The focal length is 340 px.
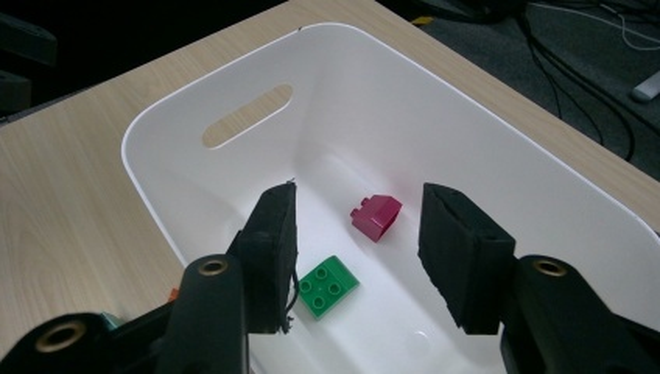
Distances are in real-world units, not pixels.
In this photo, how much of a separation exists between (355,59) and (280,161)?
0.121 m

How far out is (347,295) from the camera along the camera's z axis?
28.1 cm

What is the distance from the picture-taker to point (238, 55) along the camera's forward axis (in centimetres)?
45.3

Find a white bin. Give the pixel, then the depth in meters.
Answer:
(498, 156), 0.212 meters

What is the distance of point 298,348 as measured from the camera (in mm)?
264

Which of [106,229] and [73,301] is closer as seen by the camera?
[73,301]

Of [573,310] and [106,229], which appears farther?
[106,229]

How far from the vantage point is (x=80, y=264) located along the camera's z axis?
301 millimetres

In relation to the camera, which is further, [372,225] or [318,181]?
[318,181]

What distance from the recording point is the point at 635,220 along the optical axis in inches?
6.49

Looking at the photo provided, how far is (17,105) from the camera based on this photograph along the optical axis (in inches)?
8.29

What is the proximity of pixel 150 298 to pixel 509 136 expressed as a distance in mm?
301

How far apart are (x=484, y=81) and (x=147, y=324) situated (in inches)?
18.18

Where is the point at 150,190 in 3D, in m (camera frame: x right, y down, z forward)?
(-0.100, 0.002, 0.189)

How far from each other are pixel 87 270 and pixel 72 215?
6.4 centimetres

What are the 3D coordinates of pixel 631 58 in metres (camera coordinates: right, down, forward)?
(1.270, -0.539, 1.416)

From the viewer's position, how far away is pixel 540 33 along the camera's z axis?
59.13 inches

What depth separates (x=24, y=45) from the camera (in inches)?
9.11
